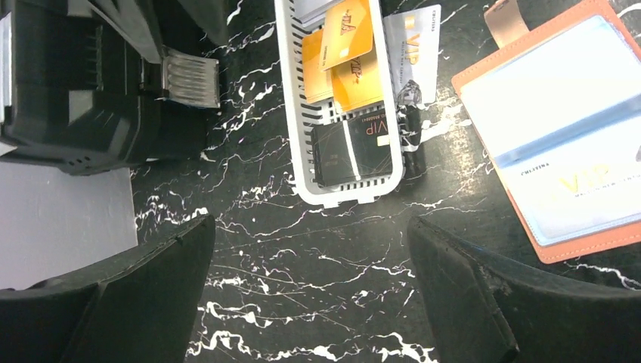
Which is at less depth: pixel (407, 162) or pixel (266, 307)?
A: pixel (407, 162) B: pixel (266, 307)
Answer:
A: pixel (407, 162)
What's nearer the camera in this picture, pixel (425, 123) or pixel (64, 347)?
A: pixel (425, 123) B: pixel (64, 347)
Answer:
B: pixel (64, 347)
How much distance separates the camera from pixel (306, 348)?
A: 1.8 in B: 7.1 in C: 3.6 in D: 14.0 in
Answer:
D: 14.0 in
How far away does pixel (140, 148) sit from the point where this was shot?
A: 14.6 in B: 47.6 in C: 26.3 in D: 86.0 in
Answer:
A: 14.6 in
